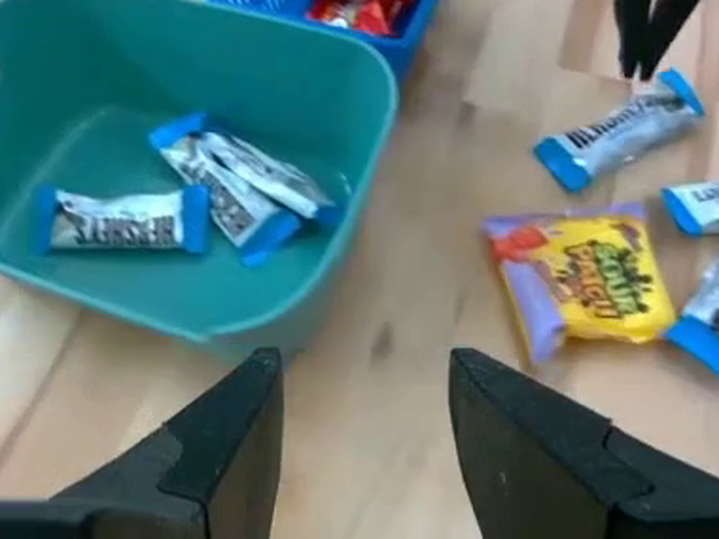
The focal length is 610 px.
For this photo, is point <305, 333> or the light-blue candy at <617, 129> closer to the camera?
point <305, 333>
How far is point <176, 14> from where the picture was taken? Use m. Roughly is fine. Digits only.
0.28
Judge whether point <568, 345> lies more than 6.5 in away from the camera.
yes
